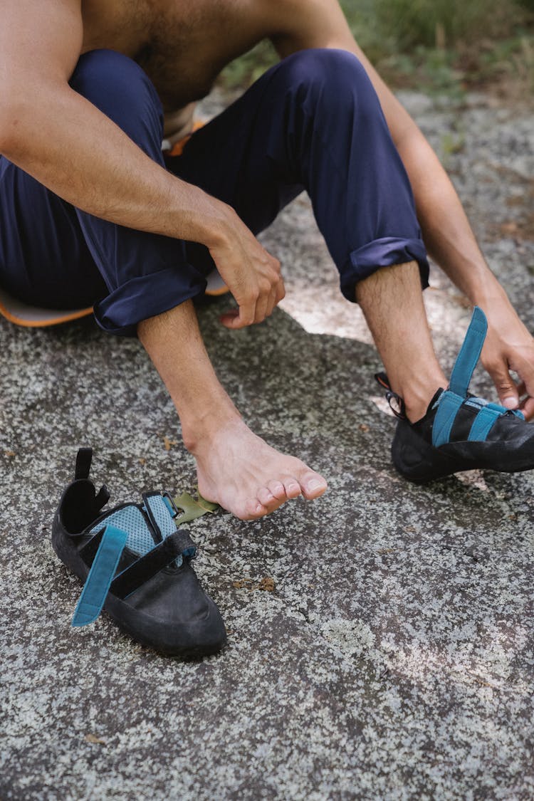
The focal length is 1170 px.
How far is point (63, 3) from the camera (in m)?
1.348
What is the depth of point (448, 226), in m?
1.584
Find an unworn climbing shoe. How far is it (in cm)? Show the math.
Pixel: (135, 568)
Edge pixels: (68, 486), (207, 653)
Size in the image = √((207 − 68)² + (653 − 486)²) = 217 px
True size ≈ 23.5 cm
Depth = focal length × true size ÷ size in the image = 1170 × 23.5 ÷ 217 = 126.7 cm
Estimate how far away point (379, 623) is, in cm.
130.8
